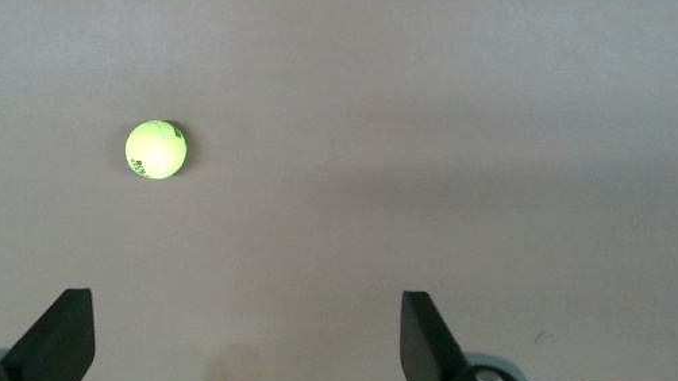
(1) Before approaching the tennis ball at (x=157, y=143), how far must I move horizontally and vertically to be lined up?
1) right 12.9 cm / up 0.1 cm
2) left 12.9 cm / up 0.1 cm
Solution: 2
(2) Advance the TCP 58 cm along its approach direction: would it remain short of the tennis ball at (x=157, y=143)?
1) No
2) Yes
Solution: 1
